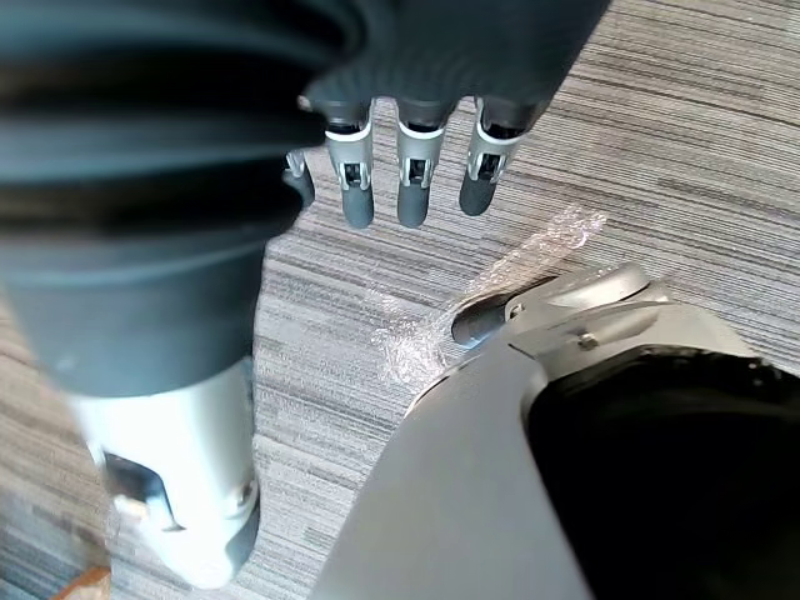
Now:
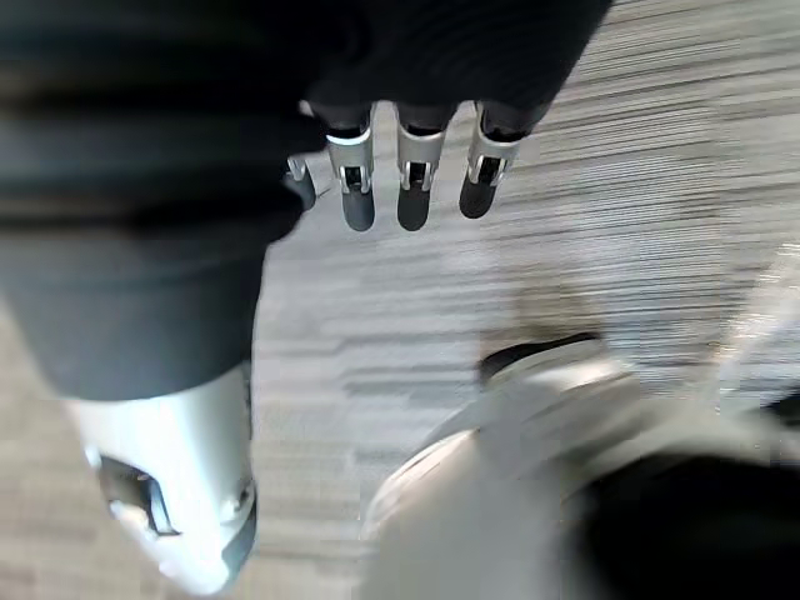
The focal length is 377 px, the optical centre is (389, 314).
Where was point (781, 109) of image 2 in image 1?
[622, 118]
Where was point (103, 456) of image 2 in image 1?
on the gripper
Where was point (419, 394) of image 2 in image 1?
hidden
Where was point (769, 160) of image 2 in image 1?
[593, 162]
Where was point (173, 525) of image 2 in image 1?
on the gripper
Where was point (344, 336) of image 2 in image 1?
hidden
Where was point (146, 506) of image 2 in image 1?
on the gripper
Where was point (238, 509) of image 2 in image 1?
on the gripper
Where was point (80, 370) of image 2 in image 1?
on the gripper
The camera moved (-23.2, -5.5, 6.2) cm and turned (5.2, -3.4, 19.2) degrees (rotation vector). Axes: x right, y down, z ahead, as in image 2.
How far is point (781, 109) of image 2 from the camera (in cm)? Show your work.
In image 1: (622, 118)
Lens distortion: too large to triangulate
Depth by eye: about 43.7 cm
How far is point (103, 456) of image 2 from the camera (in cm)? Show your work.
In image 1: it moves with the camera, so can't triangulate
Depth by eye: about 8.0 cm
